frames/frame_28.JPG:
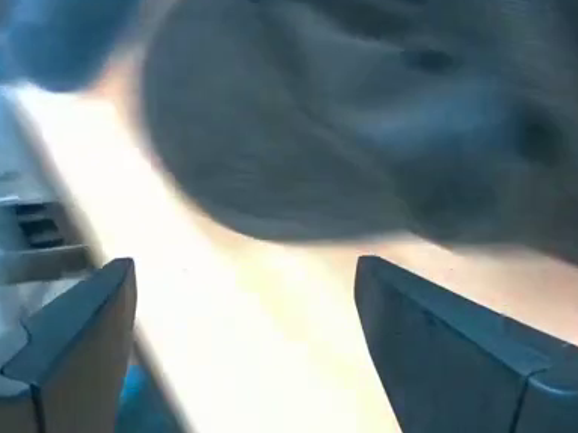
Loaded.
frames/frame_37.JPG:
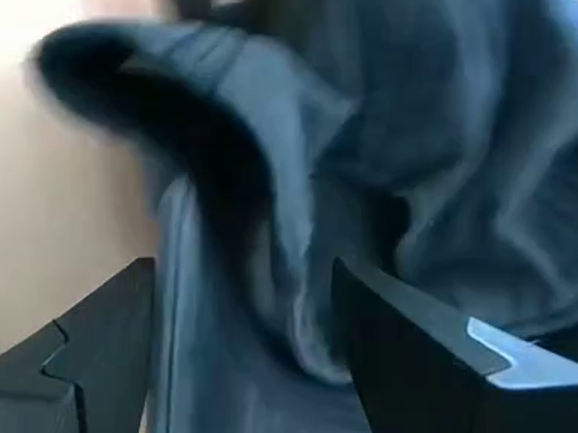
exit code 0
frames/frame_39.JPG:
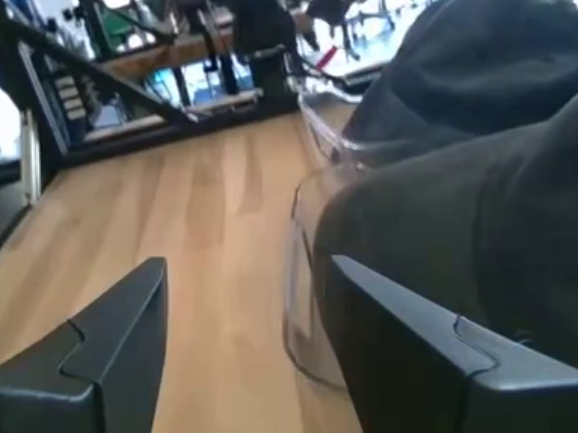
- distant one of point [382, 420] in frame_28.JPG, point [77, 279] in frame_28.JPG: Point [77, 279] in frame_28.JPG.
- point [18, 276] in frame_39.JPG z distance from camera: 47.7 cm.
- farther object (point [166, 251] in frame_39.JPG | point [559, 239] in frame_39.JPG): Point [166, 251] in frame_39.JPG.
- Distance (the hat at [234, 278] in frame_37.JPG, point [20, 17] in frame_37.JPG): 12.3 cm.
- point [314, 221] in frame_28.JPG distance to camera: 19.3 cm.
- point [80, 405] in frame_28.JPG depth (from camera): 6.7 cm.
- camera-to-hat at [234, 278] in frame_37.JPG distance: 12.7 cm.
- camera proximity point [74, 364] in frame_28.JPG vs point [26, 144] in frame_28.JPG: Point [74, 364] in frame_28.JPG.
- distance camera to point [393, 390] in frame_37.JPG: 8.6 cm.
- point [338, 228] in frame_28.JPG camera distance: 18.9 cm.
